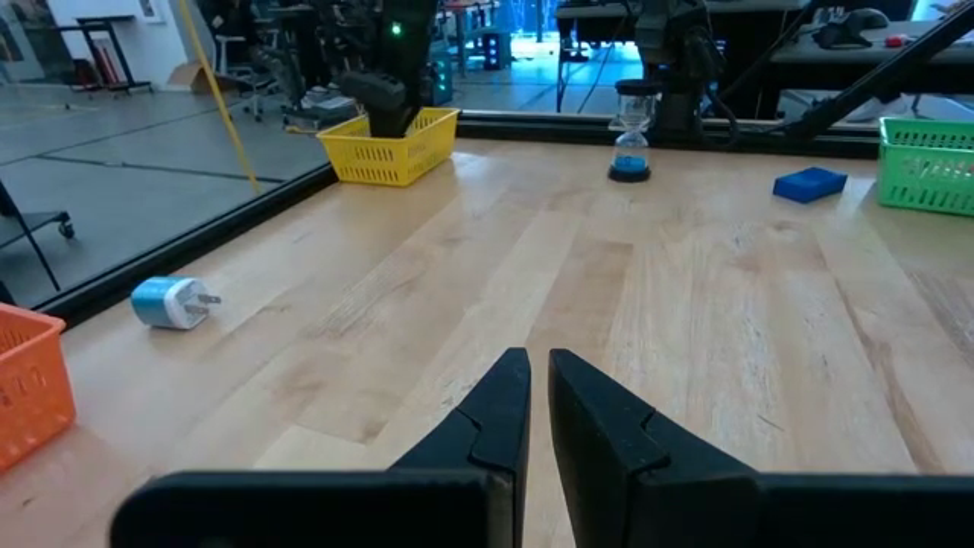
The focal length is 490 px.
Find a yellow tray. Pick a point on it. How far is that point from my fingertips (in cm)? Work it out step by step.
Where the fingertips would meet: at (536, 365), depth ≈ 11.0 cm
Yellow tray: at (390, 162), depth ≈ 52.4 cm
Forward = object depth - fingertip depth = 52.4 - 11.0 = 41.4 cm
Right of the fingertips ≈ -11.7 cm
Down from the fingertips ≈ -14.3 cm
Total distance = √(forward² + right² + down²) = √(41.4² + (-11.7)² + (-14.3)²) = 45.3 cm
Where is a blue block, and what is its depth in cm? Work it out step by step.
Position in the image: (813, 183)
Edges: (777, 195), (846, 173)
Size in pixels = √((846 - 777)² + (195 - 173)²) = 72 px
Actual size ≈ 7.1 cm
Depth = focal length × actual size / size in pixels = 490 × 7.1 / 72 = 48.3 cm
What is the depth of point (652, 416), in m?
0.073
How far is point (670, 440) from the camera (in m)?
0.066
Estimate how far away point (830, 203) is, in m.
0.451
